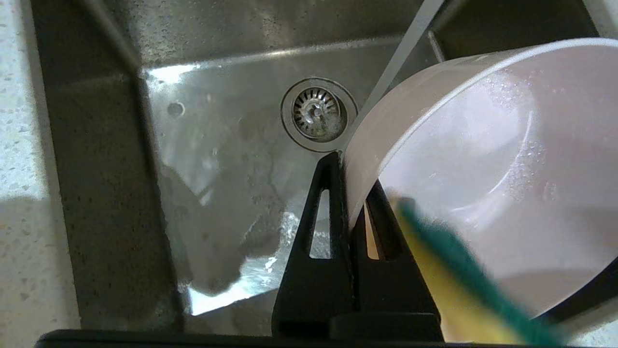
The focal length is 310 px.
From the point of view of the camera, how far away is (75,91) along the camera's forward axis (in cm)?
24.4

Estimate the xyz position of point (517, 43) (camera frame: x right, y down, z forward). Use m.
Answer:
(0.263, -0.172, 0.398)

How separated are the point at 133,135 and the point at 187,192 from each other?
92 mm

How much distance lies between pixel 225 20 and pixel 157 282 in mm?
300

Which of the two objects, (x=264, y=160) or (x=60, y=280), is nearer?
(x=60, y=280)

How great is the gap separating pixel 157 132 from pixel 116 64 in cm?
9.1

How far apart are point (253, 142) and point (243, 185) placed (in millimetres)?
60

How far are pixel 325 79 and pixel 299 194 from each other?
0.176 meters

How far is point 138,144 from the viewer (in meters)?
0.363

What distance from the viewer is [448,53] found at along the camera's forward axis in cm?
48.9

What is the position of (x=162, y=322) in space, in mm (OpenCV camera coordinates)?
(-143, 140, 303)

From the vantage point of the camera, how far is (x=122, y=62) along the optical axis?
0.370 m

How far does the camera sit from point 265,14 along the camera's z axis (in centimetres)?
37.6

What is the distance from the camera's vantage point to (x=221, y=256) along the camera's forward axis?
0.392 meters

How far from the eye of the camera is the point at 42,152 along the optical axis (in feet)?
0.631

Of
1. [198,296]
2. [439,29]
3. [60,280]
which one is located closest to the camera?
[60,280]

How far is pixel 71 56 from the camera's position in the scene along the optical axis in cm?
25.2

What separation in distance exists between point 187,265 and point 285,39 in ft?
1.060

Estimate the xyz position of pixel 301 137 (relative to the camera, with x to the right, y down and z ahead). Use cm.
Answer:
(-1.2, -5.8, 44.5)

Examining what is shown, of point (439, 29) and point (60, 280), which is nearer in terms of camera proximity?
point (60, 280)

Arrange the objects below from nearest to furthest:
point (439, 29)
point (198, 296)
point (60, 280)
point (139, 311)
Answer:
point (60, 280), point (139, 311), point (198, 296), point (439, 29)

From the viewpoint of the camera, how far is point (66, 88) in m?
0.231

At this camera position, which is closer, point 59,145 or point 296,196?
point 59,145
